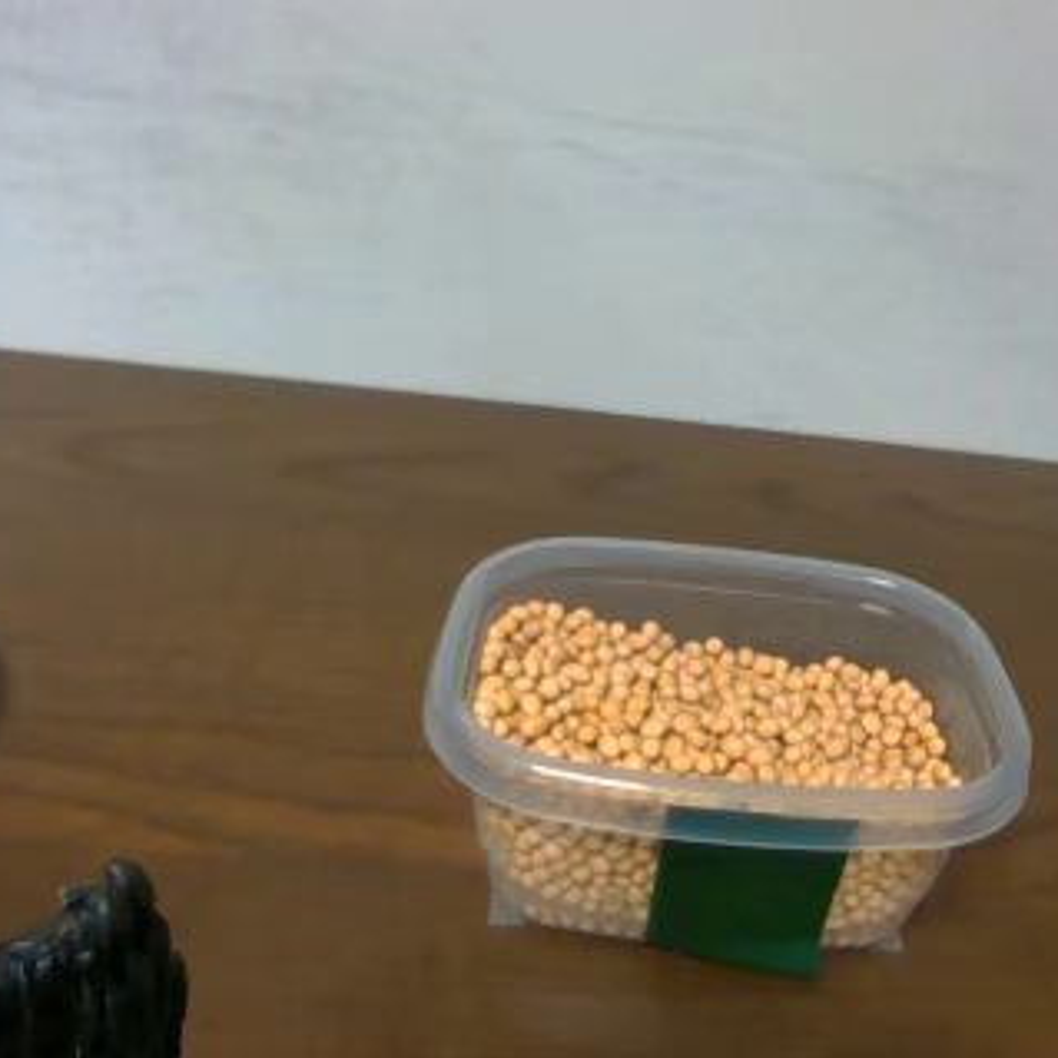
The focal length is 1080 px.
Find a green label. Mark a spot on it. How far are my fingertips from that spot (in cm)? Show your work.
Where the fingertips would meet: at (686, 986), depth ≈ 9.5 cm
Green label: at (741, 907), depth ≈ 27.7 cm
Ahead = object depth − fingertip depth = 27.7 − 9.5 = 18.2 cm
Right of the fingertips ≈ 1.4 cm
Down from the fingertips ≈ 4.6 cm
Distance = √(ahead² + right² + down²) = √(18.2² + 1.4² + 4.6²) = 18.8 cm
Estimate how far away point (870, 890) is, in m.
0.279
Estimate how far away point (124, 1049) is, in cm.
8.8
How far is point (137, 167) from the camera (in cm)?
53.7
